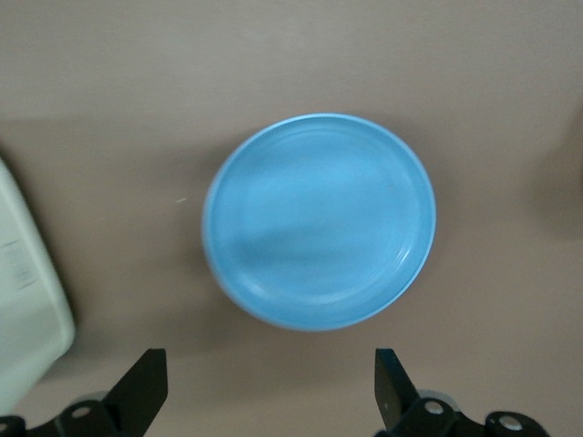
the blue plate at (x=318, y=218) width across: 203mm.
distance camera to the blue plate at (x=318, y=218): 327mm.
